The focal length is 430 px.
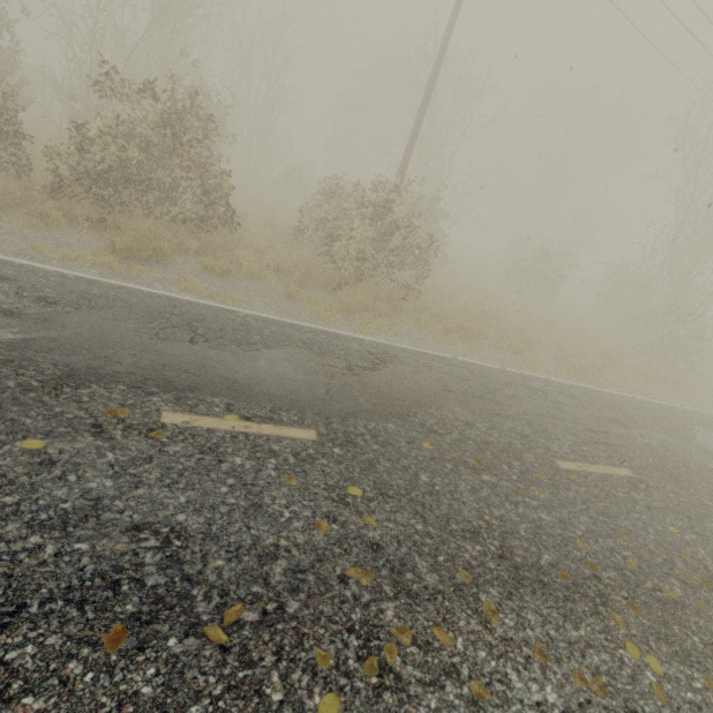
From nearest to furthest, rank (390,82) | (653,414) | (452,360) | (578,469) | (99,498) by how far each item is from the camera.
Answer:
(99,498) < (578,469) < (452,360) < (653,414) < (390,82)

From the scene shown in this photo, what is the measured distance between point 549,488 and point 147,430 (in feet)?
14.7

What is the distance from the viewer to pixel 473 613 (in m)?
3.22

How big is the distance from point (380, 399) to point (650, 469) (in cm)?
459

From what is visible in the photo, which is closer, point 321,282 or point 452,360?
point 452,360

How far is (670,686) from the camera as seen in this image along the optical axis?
319 centimetres

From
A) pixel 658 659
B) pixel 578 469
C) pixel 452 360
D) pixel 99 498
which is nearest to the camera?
pixel 99 498

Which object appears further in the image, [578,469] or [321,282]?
[321,282]

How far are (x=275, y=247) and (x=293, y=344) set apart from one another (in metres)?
7.62

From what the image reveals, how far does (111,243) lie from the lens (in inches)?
331

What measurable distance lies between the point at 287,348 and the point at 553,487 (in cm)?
409

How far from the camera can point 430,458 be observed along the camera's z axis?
16.1 ft

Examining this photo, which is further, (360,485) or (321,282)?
(321,282)

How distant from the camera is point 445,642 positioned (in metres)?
2.93

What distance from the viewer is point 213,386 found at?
487 cm

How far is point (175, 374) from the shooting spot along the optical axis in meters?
4.86

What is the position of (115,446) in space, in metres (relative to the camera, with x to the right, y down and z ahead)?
(-1.95, 0.74, 3.59)

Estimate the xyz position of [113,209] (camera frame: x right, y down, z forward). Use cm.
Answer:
(-542, -329, 998)

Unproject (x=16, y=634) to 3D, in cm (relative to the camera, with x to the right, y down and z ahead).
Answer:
(-173, 142, 226)

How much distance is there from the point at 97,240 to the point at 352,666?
9.15 metres

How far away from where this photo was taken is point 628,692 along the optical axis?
3040 millimetres

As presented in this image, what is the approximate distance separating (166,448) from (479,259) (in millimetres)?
30576

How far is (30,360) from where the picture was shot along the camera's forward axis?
426 cm
